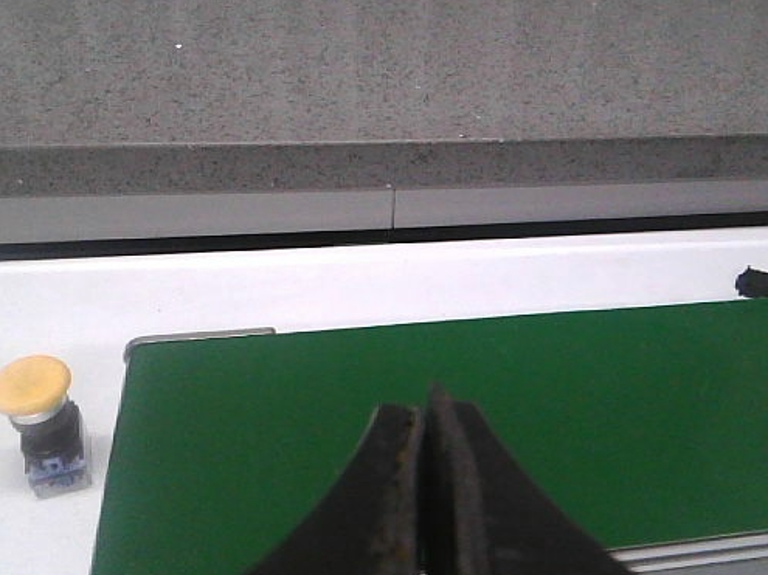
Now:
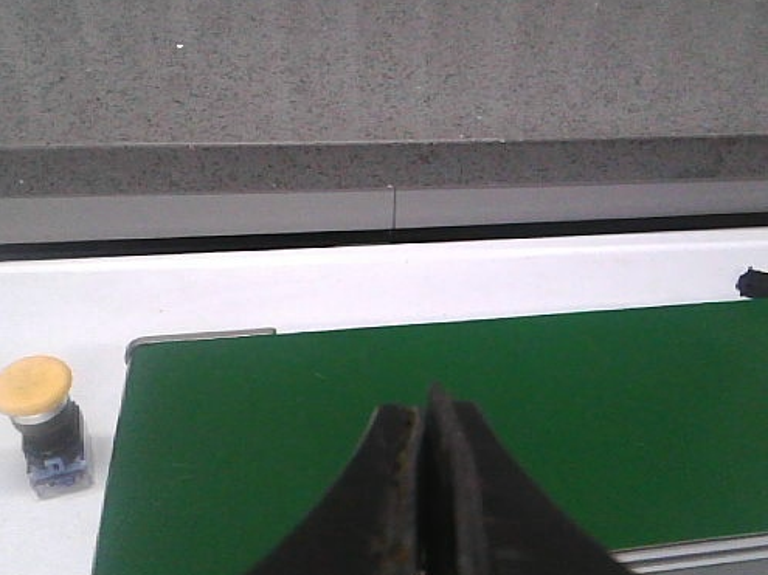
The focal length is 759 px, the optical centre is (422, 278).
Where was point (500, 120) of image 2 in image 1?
[498, 119]
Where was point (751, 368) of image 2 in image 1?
[749, 367]
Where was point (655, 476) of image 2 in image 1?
[652, 476]
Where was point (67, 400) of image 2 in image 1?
[66, 400]
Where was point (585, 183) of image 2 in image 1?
[584, 183]
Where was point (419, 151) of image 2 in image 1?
[418, 150]
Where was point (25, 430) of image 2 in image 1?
[24, 429]
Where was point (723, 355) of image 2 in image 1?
[721, 355]
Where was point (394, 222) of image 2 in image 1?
[393, 222]
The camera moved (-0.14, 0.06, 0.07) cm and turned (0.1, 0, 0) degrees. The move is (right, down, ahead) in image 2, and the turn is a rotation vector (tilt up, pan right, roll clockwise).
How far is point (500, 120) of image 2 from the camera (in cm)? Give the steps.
Same point in image 1: (498, 119)
Lens distortion: small
Without the rotation = (498, 119) rotated by (-0.1, 0, 0) degrees = (498, 120)
Shift in x = 498 - 500 = -2 px, too small to triangulate
Depth ~ 56.3 cm
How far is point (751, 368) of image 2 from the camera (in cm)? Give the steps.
Same point in image 1: (749, 367)
Lens distortion: small
Without the rotation = (749, 367) rotated by (-0.1, 0, 0) degrees = (749, 368)
Shift in x = 749 - 751 = -2 px, too small to triangulate
Depth ~ 42.3 cm
